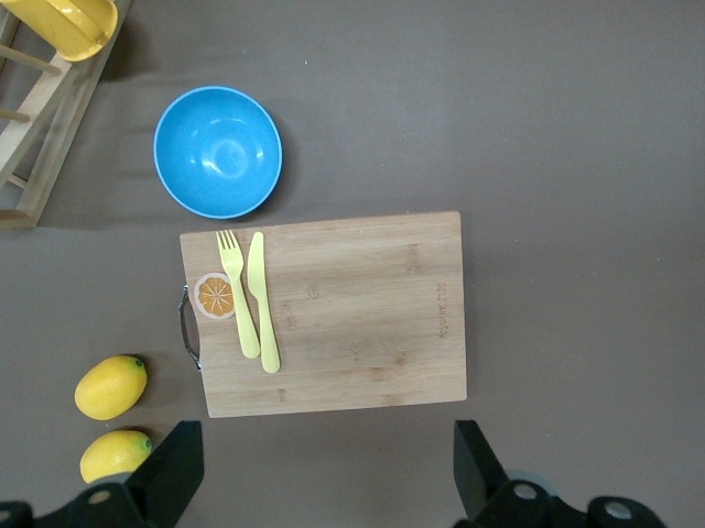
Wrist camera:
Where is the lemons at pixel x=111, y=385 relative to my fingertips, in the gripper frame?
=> left by 27.5 cm, then down by 10.3 cm, then forward by 32.1 cm
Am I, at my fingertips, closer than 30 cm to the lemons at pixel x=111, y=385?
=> no
